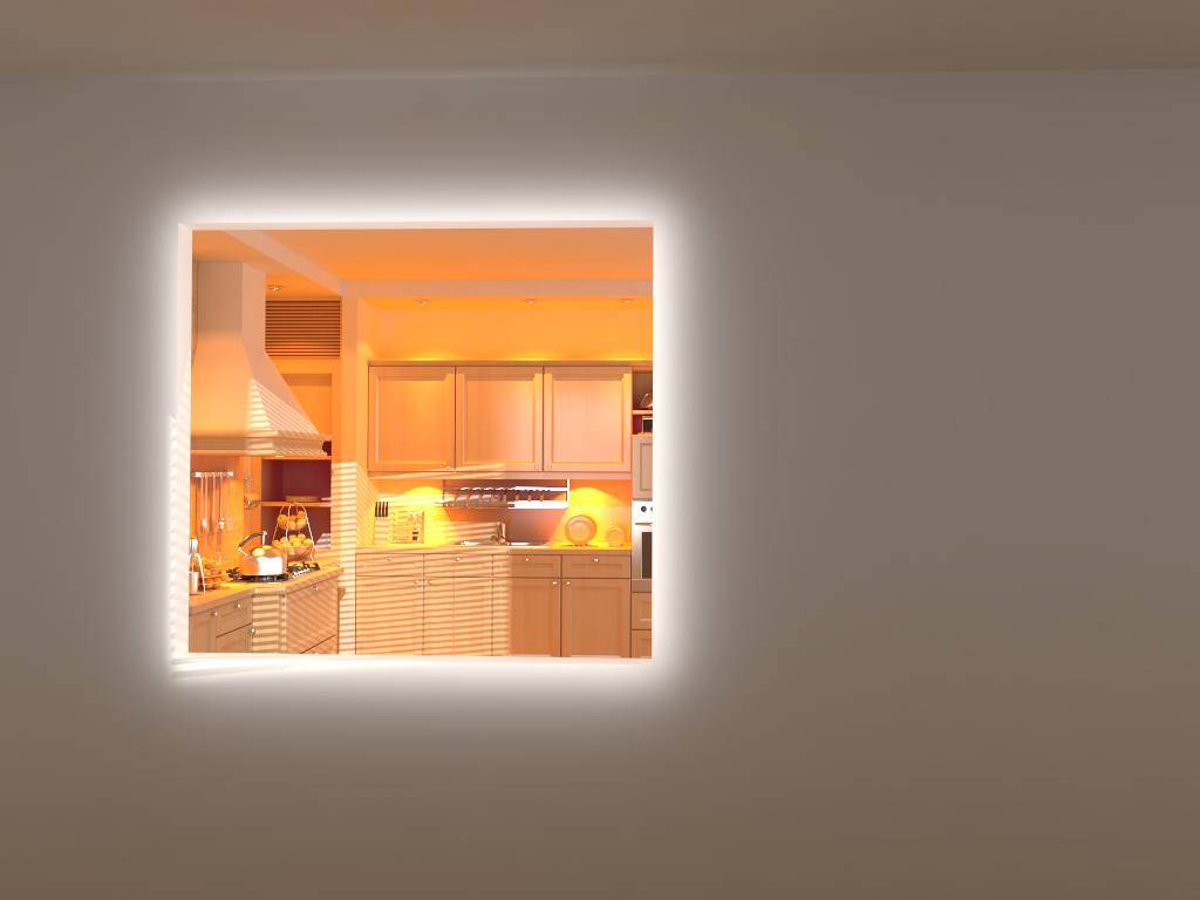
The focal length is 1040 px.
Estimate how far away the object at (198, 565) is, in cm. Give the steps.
Opposite edges: (194, 536), (194, 594)
Actual size ≈ 27.4 cm
Size in the image = 594 − 536 = 58 px
Depth = focal length × actual size ÷ size in the image = 1040 × 27.4 ÷ 58 = 491.3 cm
